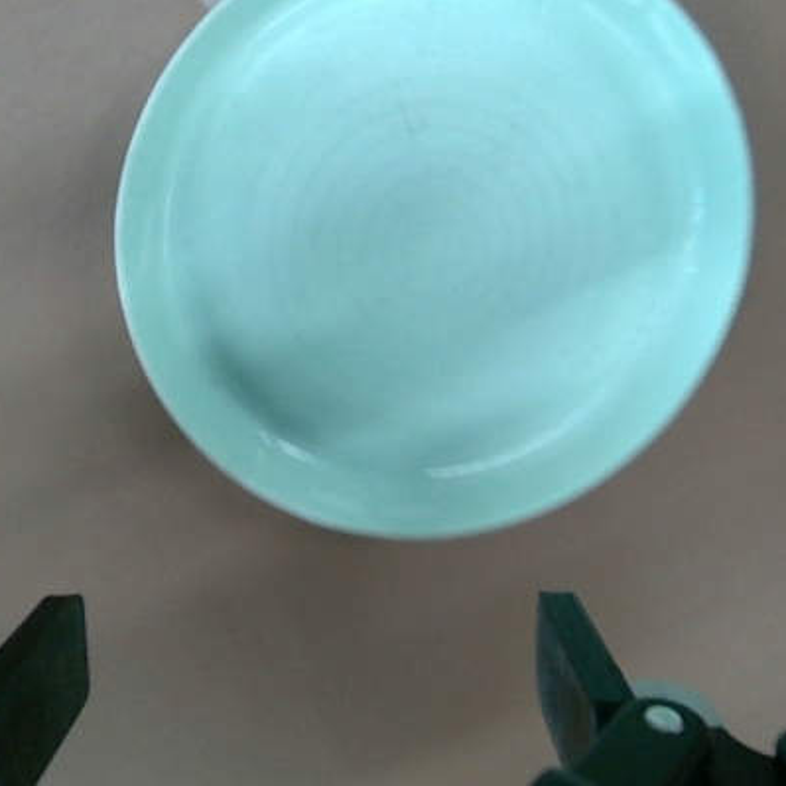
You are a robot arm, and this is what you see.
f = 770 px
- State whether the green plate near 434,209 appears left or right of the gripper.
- right
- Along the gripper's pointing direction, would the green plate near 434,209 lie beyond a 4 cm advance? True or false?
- true
